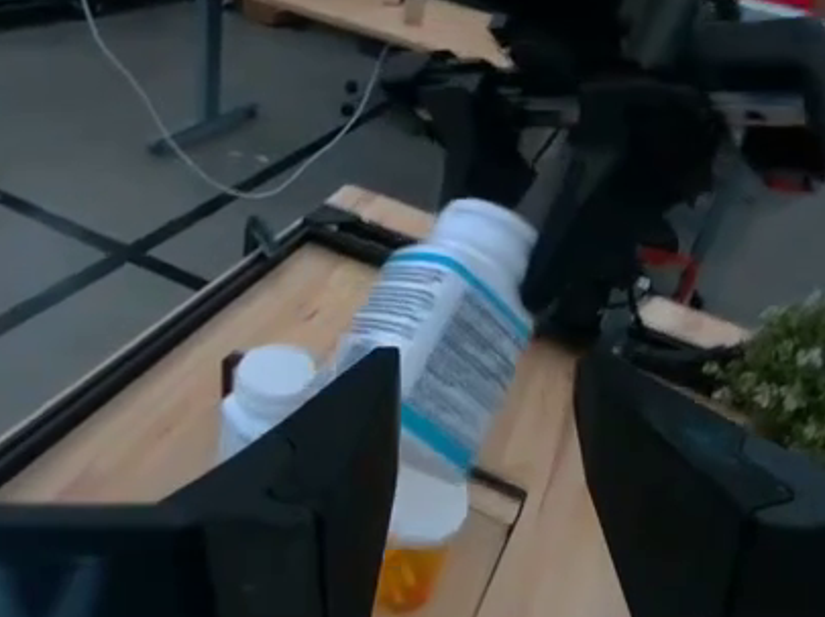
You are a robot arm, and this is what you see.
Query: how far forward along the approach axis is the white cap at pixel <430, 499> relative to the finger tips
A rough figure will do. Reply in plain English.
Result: Measured along the approach axis, the fingertips are short of the white cap at pixel <430, 499> by 0.16 meters.
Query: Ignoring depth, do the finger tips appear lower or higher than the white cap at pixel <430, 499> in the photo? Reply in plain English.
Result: The finger tips are higher in the photo.
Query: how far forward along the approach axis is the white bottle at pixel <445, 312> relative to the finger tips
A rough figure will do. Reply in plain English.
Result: Measured along the approach axis, the fingertips are short of the white bottle at pixel <445, 312> by 0.09 meters.
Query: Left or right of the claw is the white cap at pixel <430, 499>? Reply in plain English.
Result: From the hand's current position, the white cap at pixel <430, 499> is to the left.
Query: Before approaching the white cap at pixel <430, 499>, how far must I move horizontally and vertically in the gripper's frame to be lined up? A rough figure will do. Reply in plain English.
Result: To line the gripper up with the white cap at pixel <430, 499> in its own frame, it should move 0.01 meters left and 0.15 meters down.
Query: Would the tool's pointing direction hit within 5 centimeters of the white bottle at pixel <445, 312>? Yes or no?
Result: Yes.
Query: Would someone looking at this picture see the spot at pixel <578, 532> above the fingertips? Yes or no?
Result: No.
